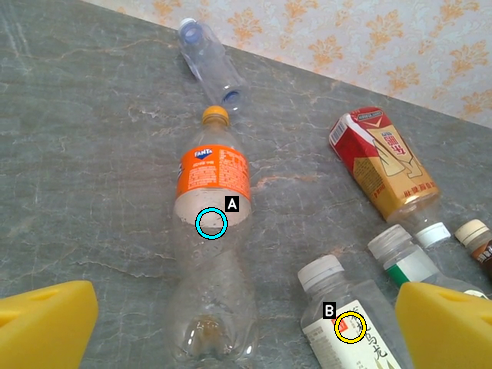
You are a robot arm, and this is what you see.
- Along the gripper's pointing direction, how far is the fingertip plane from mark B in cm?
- 9.2 cm
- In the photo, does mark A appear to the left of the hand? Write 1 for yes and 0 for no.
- 1
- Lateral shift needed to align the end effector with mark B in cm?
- Right: 8.0 cm
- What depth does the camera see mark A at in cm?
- 23.8 cm
